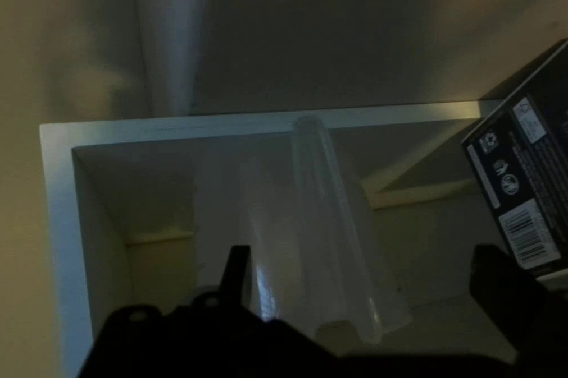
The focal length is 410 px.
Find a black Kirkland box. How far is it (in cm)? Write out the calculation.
Position in the image: (559, 151)
Edges: (552, 53), (552, 272)
Apparent size = 272 - 53 = 219 px
True size: about 12.8 cm
Distance = focal length * true size / apparent size = 410 * 12.8 / 219 = 24.0 cm
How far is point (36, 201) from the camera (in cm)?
54.9
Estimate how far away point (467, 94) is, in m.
0.270
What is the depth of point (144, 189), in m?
0.305
